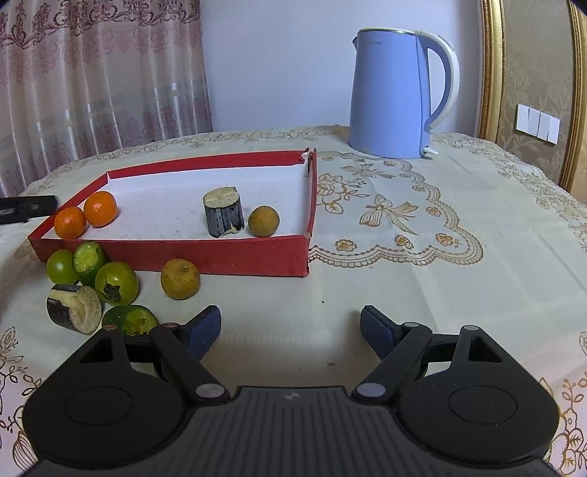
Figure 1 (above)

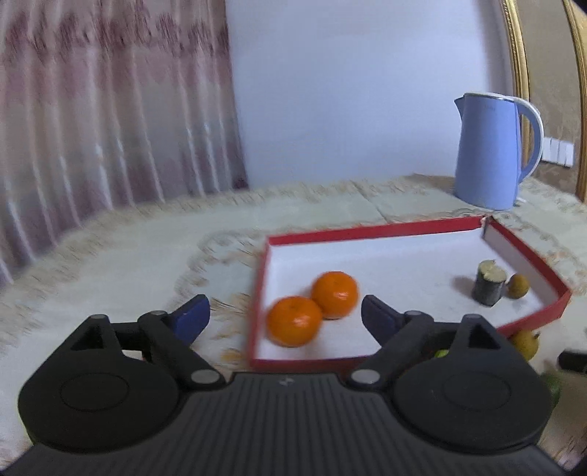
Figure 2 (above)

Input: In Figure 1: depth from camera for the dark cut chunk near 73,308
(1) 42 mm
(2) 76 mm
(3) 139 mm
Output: (3) 139 mm
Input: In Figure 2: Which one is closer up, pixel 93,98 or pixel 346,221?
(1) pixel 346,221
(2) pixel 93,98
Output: (1) pixel 346,221
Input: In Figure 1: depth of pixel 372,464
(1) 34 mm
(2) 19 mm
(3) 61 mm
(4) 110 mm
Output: (1) 34 mm
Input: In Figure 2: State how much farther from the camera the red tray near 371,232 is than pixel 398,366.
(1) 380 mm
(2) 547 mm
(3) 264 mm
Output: (3) 264 mm
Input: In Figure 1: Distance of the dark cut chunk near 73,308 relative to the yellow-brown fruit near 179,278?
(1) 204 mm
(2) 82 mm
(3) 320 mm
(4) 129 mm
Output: (2) 82 mm
